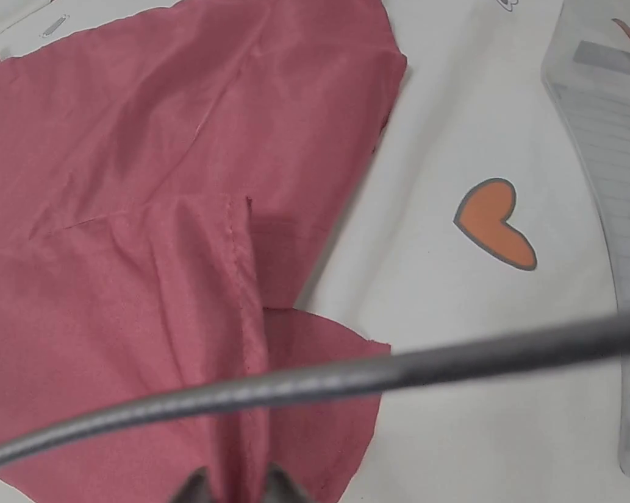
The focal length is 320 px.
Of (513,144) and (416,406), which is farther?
(513,144)

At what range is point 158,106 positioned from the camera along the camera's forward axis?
15.9cm

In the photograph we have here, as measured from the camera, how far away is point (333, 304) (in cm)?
11.8

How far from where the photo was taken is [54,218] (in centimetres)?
13.9

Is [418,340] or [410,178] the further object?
[410,178]

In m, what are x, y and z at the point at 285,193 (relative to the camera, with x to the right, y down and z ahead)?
(-0.010, -0.020, 0.112)

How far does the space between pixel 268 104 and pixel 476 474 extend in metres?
0.17

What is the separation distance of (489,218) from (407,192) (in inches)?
1.42

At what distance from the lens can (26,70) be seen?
21.5 centimetres

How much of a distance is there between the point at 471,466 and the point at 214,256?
4.51 inches

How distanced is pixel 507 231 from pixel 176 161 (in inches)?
5.83

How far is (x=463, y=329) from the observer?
0.11 meters

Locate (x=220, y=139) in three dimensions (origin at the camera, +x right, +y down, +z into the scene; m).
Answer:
(-0.039, -0.050, 0.133)

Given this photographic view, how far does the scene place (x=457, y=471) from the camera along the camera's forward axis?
95 mm

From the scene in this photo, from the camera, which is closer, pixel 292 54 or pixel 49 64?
pixel 292 54

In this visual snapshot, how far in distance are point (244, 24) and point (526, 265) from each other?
19.8 cm

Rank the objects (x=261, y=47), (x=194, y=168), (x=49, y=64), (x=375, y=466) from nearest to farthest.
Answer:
(x=375, y=466), (x=194, y=168), (x=261, y=47), (x=49, y=64)

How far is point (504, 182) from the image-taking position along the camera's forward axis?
5.38 inches

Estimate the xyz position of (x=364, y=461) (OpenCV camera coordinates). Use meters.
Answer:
(0.021, 0.072, 0.097)

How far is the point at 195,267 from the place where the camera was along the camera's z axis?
0.08 meters

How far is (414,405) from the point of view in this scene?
0.341ft

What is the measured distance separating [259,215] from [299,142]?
0.04m

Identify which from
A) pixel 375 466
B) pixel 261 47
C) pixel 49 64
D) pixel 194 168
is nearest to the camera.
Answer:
pixel 375 466
